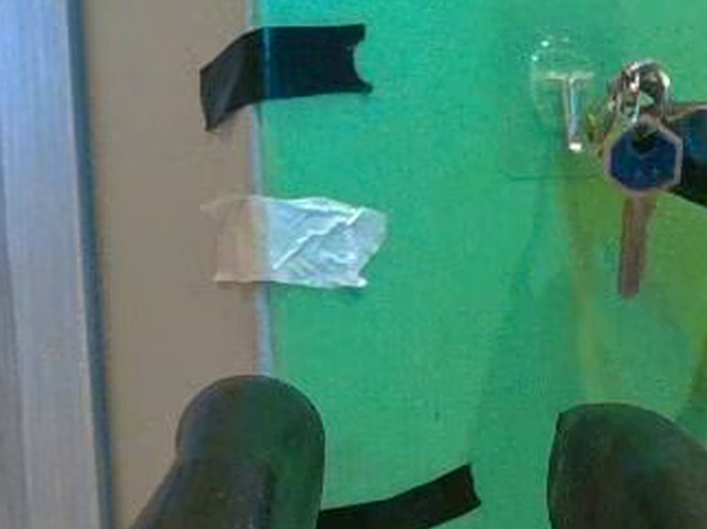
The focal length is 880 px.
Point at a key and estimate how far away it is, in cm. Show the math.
Position in the image: (644, 161)
Edges: (643, 113), (643, 273)
Apparent size = 273 - 113 = 160 px
Real size ≈ 4.4 cm
Depth = focal length · real size / apparent size = 880 · 4.4 / 160 = 24.2 cm
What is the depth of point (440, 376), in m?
0.225
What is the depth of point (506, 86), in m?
0.216
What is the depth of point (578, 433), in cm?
9.4
